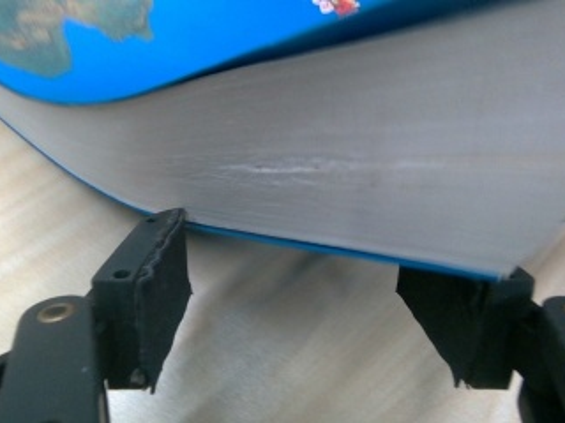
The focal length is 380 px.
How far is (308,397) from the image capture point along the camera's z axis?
119 mm

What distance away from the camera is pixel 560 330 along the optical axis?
0.201 ft

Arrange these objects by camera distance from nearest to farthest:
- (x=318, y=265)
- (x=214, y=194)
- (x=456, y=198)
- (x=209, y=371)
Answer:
(x=456, y=198) → (x=214, y=194) → (x=209, y=371) → (x=318, y=265)

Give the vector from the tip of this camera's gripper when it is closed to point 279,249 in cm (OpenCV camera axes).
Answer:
(-0.3, 0.7, 2.9)

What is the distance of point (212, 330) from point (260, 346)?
0.65 inches

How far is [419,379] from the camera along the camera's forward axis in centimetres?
12.5

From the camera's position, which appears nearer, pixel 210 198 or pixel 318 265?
pixel 210 198

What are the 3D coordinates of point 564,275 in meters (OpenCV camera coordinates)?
(0.105, 0.024, 0.150)

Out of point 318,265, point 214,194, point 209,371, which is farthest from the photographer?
point 318,265

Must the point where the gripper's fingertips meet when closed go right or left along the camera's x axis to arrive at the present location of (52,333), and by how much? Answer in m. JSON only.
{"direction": "left", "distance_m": 0.038}

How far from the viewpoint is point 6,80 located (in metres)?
0.158

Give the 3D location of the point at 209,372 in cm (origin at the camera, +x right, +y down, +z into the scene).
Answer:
(-2.3, 5.1, 11.9)

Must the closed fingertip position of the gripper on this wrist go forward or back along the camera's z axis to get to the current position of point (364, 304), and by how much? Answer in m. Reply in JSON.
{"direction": "forward", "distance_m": 0.022}

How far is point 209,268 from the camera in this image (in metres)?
0.135

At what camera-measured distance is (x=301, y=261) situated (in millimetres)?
141

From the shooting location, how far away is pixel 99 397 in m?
0.048

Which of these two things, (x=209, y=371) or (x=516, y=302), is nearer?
(x=516, y=302)

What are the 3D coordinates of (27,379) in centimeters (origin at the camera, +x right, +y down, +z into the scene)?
(-3.3, 2.2, 4.8)

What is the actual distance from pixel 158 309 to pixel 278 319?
0.199 feet

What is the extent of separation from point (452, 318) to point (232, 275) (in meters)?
0.077

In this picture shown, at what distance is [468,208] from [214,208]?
57 mm

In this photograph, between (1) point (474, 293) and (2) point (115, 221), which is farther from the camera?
(2) point (115, 221)

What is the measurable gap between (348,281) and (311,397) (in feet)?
0.135

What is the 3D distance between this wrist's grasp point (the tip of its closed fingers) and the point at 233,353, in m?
0.043

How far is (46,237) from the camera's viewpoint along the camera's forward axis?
0.134 m

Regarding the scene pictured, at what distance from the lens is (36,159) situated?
0.486ft

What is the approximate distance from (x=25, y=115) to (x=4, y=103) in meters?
0.014
